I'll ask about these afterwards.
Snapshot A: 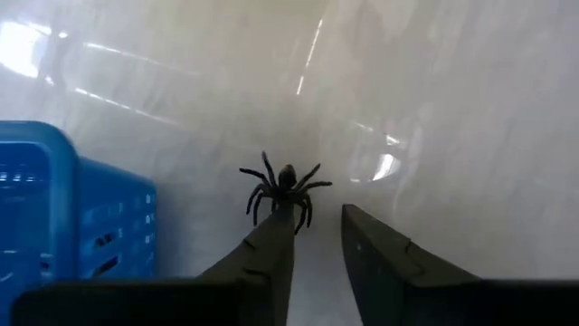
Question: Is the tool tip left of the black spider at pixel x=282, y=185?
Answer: No

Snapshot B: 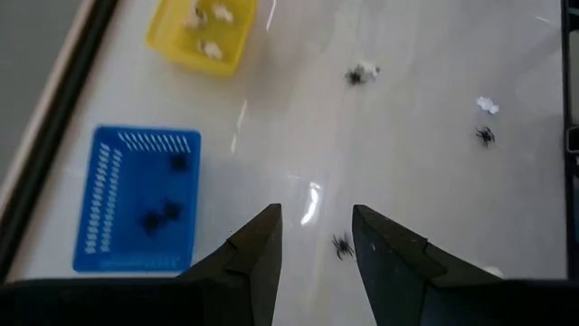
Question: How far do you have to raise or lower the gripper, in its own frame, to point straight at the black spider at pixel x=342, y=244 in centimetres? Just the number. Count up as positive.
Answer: -17.6

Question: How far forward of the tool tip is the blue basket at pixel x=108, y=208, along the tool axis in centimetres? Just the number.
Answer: 20.1

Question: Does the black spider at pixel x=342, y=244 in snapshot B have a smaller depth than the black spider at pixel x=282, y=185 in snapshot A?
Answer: No

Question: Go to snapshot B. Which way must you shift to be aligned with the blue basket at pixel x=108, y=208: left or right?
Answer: left

